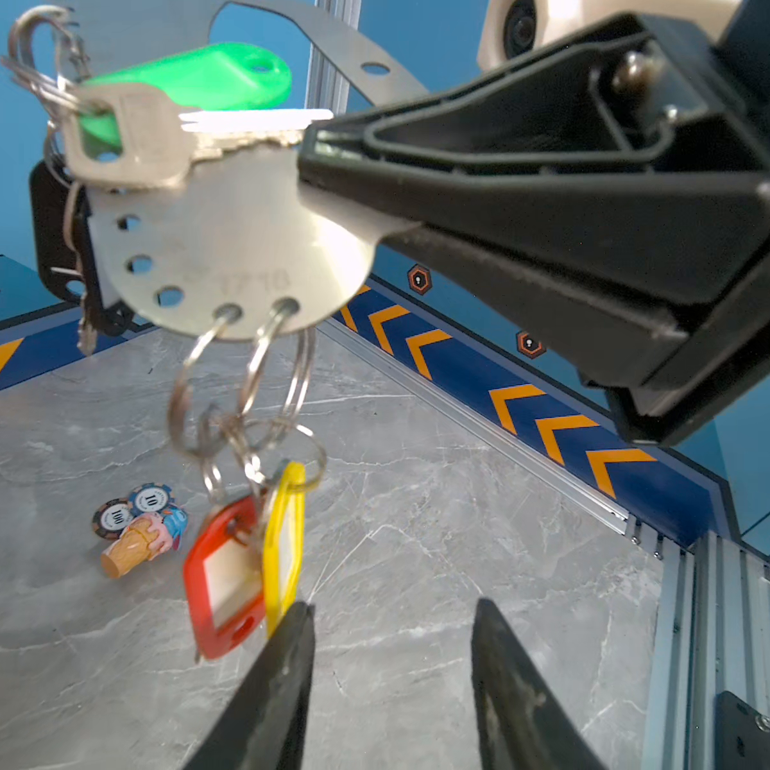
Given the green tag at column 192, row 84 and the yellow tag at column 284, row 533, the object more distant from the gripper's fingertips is the green tag.
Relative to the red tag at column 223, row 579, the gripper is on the right.
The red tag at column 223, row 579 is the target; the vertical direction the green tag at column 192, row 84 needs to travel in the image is down.
